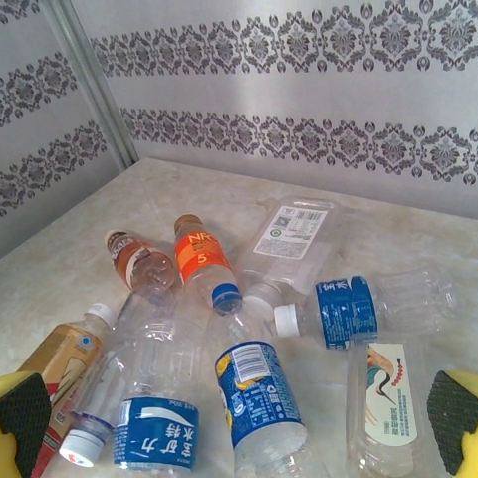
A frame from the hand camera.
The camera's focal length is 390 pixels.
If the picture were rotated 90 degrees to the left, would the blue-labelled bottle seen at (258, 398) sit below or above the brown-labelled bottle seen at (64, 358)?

above

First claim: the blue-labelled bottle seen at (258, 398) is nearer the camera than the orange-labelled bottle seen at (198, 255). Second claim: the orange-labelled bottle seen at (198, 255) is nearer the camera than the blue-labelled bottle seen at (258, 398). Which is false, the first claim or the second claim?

the second claim

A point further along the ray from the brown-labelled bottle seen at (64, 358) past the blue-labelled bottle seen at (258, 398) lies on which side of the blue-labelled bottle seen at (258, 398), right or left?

right

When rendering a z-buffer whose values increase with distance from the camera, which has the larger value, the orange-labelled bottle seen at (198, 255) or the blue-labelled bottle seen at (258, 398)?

the orange-labelled bottle

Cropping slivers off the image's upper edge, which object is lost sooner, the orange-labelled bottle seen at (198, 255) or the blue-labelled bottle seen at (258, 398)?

the orange-labelled bottle

